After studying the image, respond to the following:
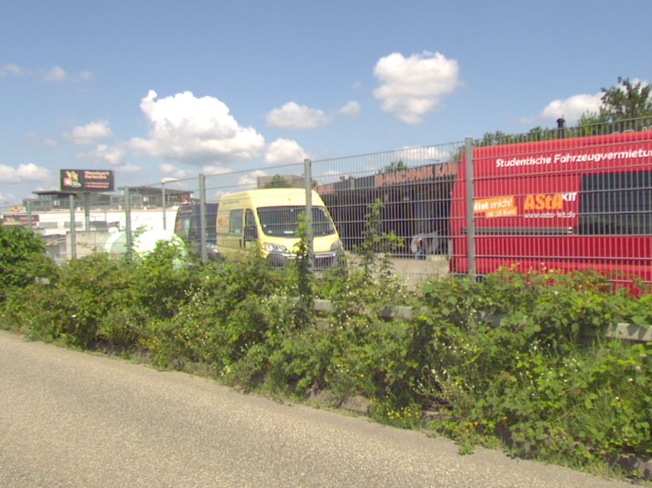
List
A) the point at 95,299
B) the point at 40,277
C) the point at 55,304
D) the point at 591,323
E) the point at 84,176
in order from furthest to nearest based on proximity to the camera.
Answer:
the point at 84,176, the point at 40,277, the point at 55,304, the point at 95,299, the point at 591,323

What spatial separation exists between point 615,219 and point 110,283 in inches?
249

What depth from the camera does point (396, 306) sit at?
5738mm

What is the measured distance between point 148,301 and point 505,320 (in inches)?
184

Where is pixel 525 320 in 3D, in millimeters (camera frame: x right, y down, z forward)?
(1566, 581, 4984)

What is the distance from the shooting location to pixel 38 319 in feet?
33.0

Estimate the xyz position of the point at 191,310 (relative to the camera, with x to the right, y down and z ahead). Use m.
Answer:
(-1.64, 0.79, 7.91)

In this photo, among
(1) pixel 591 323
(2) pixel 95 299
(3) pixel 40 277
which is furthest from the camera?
(3) pixel 40 277

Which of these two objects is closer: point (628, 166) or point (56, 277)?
point (628, 166)

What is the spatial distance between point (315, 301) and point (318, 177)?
5.95 ft

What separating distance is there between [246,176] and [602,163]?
4.87 meters

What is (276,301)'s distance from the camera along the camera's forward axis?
697 cm

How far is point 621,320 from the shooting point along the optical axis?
176 inches

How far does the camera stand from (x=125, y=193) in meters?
12.1

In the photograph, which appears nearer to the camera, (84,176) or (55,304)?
(55,304)

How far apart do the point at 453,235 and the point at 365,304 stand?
2545 millimetres

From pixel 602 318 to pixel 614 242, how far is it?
2607 mm

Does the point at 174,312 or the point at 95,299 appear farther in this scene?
the point at 95,299

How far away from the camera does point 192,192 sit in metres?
10.5

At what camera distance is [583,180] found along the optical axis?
18.9ft

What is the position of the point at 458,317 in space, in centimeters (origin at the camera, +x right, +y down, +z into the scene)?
(108, 58, 521)

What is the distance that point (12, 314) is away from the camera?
11118 mm

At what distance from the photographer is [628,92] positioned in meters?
59.1
